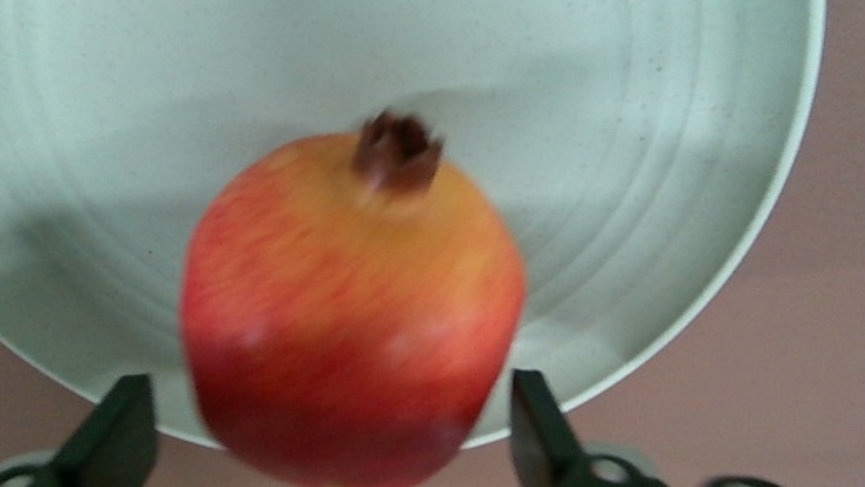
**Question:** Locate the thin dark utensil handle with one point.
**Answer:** I can't tell, because I don't see any thin dark utensil handle.

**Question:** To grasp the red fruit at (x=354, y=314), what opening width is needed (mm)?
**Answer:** about 79 mm

